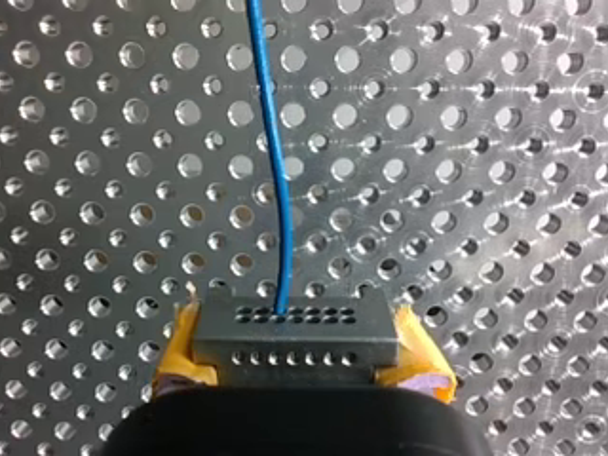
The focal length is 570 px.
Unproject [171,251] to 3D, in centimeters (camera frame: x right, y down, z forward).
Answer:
(-5.4, 1.0, 23.2)

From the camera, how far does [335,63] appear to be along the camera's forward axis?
0.702 ft

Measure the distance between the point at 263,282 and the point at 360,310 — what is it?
11.7 centimetres

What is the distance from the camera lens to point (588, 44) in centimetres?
21.2

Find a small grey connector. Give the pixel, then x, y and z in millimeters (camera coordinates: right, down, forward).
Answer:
[295, 333], at (-2, 21, 115)

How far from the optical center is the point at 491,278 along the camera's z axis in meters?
0.24

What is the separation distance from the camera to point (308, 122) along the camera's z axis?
8.63 inches

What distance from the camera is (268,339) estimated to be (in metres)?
0.11

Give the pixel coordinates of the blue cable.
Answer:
(280, 190)

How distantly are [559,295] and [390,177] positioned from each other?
85 millimetres

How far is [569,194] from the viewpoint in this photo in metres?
0.23

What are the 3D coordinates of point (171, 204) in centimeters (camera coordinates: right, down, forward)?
(-5.3, -0.9, 22.7)

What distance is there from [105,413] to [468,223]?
0.578 ft

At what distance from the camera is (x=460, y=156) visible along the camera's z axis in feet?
0.73

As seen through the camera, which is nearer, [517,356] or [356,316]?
[356,316]

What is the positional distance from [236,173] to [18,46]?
9.3 centimetres

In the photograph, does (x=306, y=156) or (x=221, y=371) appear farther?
(x=306, y=156)

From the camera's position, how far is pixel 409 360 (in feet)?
0.38

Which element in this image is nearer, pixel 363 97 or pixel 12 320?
pixel 363 97
